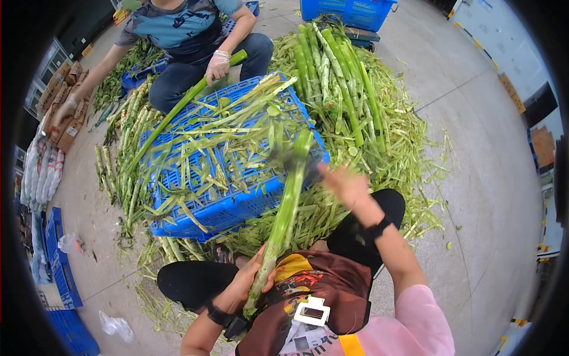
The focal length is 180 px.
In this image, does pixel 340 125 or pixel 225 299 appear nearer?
pixel 225 299

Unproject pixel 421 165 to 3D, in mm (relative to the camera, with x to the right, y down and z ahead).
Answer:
(770, -95, 879)

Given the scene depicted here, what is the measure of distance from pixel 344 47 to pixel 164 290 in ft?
3.722

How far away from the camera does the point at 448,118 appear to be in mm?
1000

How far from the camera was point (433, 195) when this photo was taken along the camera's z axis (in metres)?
0.839

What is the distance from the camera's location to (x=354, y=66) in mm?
658

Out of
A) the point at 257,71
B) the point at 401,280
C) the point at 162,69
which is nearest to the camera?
the point at 401,280

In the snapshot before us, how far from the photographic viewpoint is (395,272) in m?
0.322

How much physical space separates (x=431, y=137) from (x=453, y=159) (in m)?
0.261

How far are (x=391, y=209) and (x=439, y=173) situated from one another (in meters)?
0.753

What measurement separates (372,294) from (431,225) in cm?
50.7

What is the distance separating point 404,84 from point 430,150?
1.828 feet

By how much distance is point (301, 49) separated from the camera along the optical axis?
673 mm

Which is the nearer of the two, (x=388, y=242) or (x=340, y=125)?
(x=388, y=242)

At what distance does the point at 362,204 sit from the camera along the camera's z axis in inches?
15.88

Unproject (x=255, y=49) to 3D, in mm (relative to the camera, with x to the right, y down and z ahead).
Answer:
(-134, -490, 537)

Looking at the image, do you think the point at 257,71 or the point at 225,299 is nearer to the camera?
the point at 225,299

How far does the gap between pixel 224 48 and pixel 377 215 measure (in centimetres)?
68.9

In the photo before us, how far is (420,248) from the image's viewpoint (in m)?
0.762

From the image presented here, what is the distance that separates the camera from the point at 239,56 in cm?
52.3

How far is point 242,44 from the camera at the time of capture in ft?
1.708

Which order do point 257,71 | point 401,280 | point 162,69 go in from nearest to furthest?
point 401,280 → point 257,71 → point 162,69

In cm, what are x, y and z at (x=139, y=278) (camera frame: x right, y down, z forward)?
(-92.2, 58.5, 69.3)
